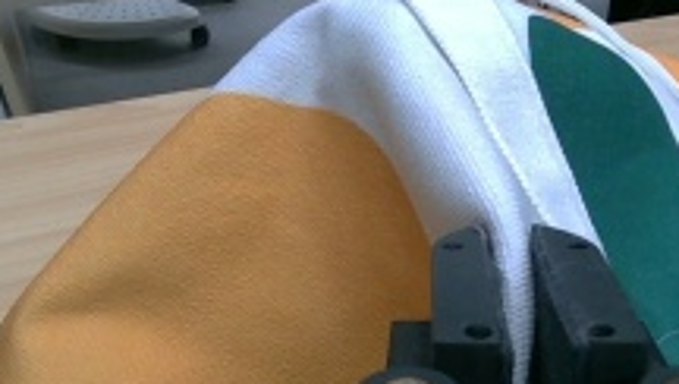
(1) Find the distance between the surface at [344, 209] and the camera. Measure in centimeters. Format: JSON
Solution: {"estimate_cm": 14.2}
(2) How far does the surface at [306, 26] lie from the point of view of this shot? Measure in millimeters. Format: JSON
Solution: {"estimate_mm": 143}
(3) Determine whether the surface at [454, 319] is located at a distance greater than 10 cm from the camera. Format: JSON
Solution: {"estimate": false}
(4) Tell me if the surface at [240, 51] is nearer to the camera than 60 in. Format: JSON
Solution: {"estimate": false}
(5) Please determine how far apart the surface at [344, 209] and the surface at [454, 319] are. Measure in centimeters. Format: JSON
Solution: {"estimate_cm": 6.6}
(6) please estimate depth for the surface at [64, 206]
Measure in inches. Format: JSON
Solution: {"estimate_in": 16.3}
